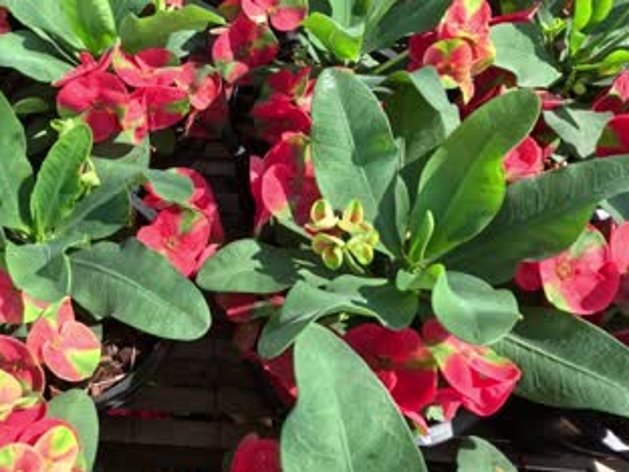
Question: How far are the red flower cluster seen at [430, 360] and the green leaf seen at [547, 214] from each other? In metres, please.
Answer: Roughly 0.098 meters in a straight line.

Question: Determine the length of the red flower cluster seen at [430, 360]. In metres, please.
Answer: 0.088 meters.

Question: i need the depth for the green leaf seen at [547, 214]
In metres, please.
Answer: About 0.657 meters.

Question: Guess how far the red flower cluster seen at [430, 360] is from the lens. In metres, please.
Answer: That's 0.644 meters.

